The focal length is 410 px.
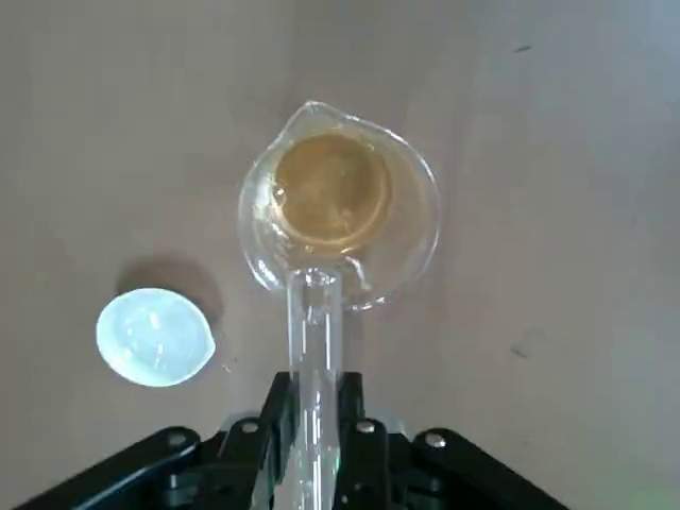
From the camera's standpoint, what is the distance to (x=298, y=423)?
0.14m

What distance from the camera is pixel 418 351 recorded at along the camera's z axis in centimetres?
30.0

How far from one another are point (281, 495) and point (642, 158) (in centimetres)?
29.3

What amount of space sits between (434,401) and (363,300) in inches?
4.44

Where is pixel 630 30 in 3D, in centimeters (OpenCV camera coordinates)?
(16.9, -13.5, 24.0)

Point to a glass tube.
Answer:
(315,346)

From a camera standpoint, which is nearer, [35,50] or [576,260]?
[35,50]

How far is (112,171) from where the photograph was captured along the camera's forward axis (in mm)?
235

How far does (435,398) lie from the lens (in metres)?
0.32

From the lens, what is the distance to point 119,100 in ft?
0.73

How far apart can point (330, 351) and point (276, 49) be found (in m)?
0.17

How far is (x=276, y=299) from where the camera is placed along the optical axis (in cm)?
27.2

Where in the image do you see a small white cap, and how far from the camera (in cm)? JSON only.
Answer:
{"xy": [154, 336], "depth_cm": 25.1}

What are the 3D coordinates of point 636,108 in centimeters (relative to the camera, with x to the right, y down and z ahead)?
(18.5, -9.5, 25.6)

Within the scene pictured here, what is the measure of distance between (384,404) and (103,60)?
0.28 meters

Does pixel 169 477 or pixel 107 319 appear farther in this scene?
pixel 107 319

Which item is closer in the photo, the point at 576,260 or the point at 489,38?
the point at 489,38

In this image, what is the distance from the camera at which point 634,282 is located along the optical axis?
30.0 centimetres

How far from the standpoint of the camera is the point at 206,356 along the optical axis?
0.26 metres
